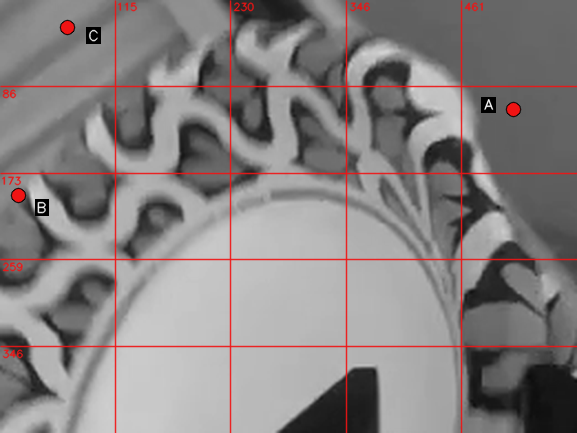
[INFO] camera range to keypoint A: 30.9 cm
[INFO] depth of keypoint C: 29.1 cm
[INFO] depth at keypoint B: 27.9 cm
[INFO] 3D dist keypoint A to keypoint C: 18.5 cm
